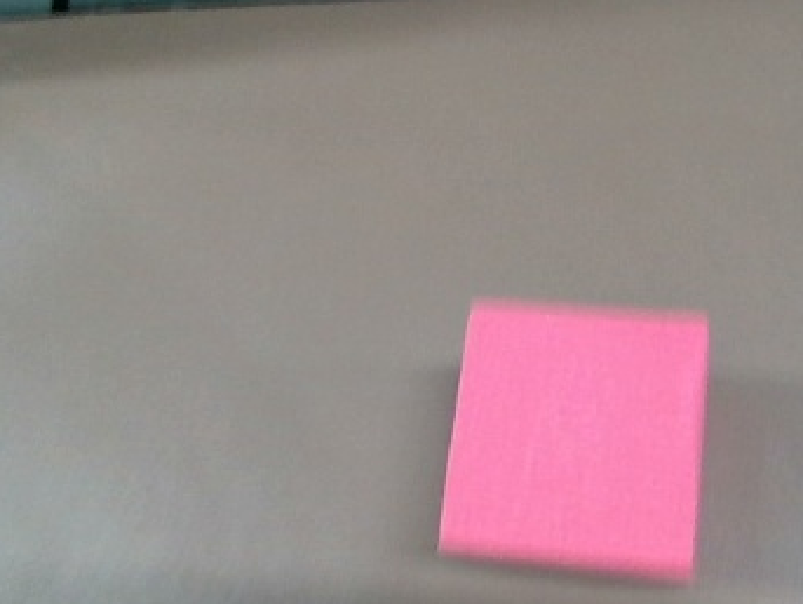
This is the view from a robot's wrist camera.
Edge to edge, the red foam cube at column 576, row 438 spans 60 mm.
